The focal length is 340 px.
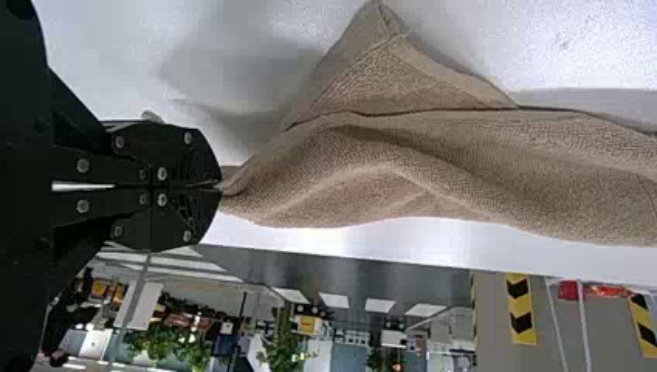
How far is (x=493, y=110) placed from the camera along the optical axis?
19.6 centimetres

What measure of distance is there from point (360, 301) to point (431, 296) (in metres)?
1.72

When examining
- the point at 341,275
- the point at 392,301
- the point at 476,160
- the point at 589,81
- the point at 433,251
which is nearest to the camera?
the point at 589,81

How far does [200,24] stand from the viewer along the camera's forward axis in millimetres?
169

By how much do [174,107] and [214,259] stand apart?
4.82 metres

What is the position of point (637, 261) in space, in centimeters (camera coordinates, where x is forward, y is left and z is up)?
(41.0, -37.4, -9.4)

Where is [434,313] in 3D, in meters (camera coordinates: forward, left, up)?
(7.212, -2.174, -2.783)

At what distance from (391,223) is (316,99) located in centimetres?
22.8

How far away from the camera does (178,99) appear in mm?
227

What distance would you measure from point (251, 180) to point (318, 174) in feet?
0.16

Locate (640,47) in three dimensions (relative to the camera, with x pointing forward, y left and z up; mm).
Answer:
(153, -141, 63)

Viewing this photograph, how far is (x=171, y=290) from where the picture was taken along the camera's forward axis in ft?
26.68

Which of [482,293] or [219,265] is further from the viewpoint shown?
[219,265]

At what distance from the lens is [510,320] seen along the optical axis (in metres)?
1.95

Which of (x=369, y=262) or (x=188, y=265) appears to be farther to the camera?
(x=188, y=265)

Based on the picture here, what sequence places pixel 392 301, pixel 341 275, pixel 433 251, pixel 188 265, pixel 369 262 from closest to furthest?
pixel 433 251 → pixel 369 262 → pixel 341 275 → pixel 188 265 → pixel 392 301

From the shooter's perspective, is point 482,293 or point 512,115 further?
point 482,293

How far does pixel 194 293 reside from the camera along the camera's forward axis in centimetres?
804.2

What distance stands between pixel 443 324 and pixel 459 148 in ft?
27.97

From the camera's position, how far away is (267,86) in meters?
0.20

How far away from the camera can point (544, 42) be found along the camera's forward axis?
15.7 cm

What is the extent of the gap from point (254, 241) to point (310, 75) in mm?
384

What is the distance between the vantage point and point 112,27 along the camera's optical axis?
177 mm
